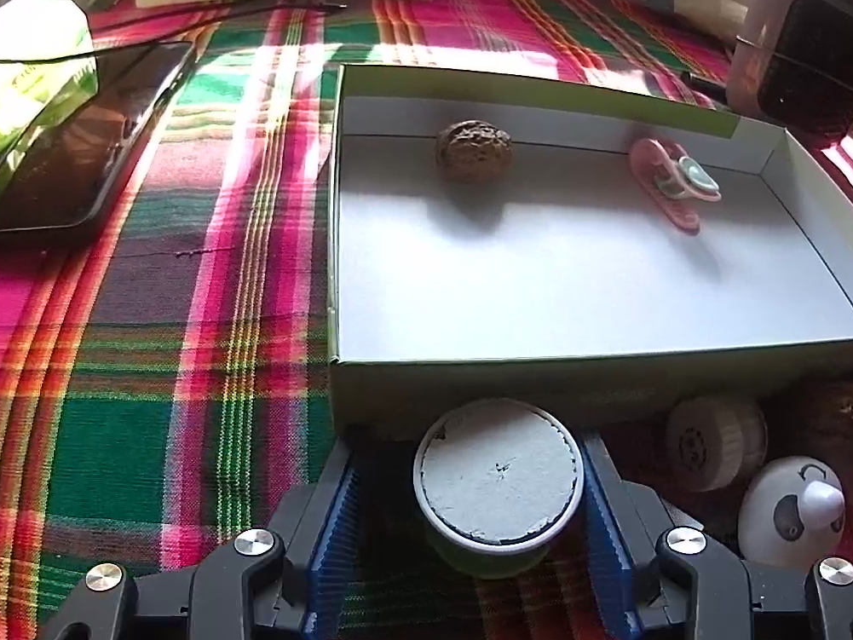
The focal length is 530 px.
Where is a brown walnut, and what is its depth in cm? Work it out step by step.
Location: (473, 148)
Opposite edges: (435, 151), (511, 151)
Apparent span = 511 - 435 = 76 px
Real span: about 2.9 cm
Distance = focal length * real span / apparent span = 530 * 2.9 / 76 = 20.2 cm
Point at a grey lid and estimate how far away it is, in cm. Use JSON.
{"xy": [496, 487], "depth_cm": 9.9}
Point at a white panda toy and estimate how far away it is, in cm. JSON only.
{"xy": [792, 516], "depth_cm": 11.3}
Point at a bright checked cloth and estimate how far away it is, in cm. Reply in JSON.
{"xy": [43, 410], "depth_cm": 11.4}
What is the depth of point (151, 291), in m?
0.149
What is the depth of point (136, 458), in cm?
11.5
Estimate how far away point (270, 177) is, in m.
0.196
